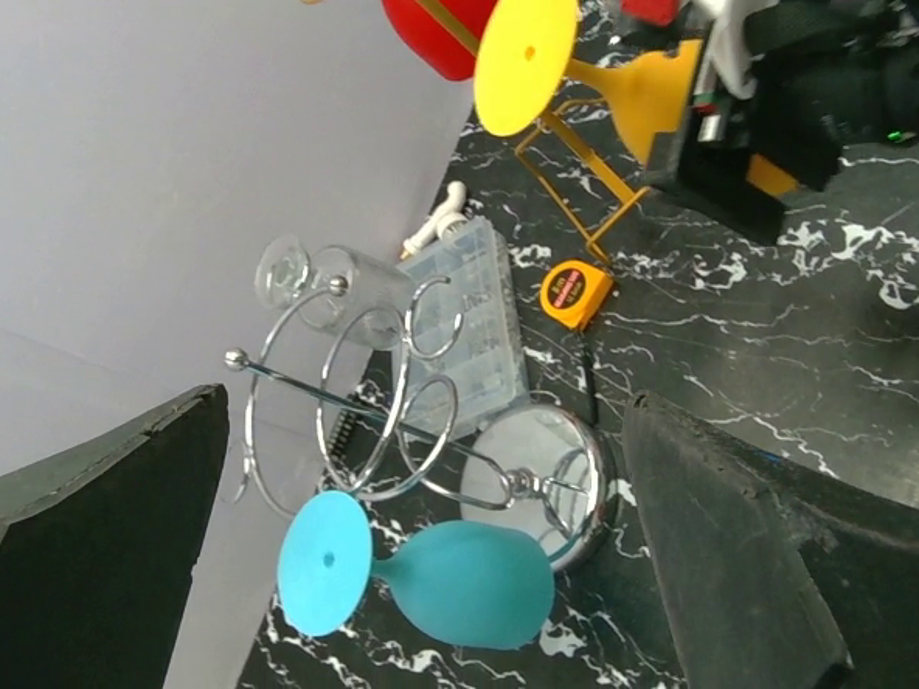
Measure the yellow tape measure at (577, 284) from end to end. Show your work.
Physical span ≈ 5.5 cm
Opposite edges: (556, 318), (589, 266)
Span in pixels = √((589 - 556)² + (318 - 266)²) = 62 px
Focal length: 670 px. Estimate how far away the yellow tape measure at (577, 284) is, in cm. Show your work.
Distance = focal length × physical span / span in pixels = 670 × 5.5 / 62 = 59.4 cm
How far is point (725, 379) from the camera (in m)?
0.497
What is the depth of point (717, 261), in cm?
53.5
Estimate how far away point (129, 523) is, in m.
0.102
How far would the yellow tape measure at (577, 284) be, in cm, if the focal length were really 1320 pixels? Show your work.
Distance = focal length × physical span / span in pixels = 1320 × 5.5 / 62 = 117.1 cm
